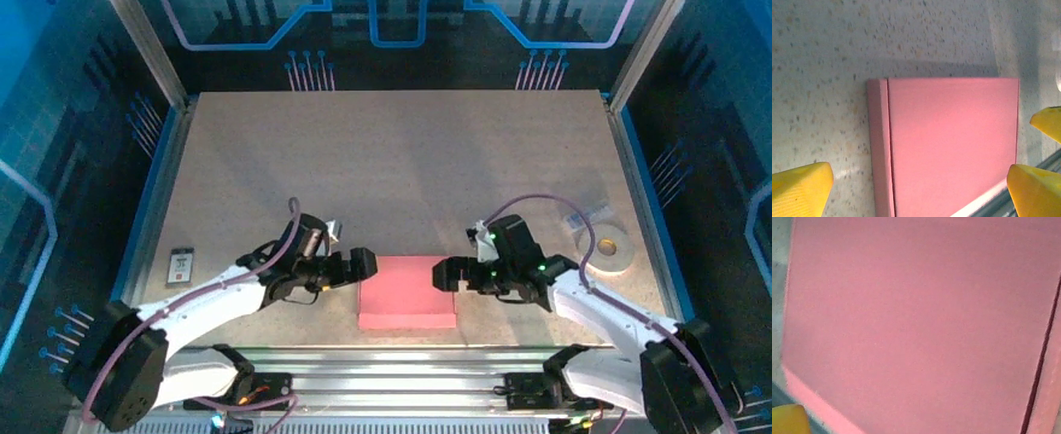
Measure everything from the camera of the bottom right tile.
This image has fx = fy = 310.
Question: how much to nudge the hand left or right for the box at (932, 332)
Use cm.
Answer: 1.3 centimetres to the left

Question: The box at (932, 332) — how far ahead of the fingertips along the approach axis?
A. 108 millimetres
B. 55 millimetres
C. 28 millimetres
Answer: B

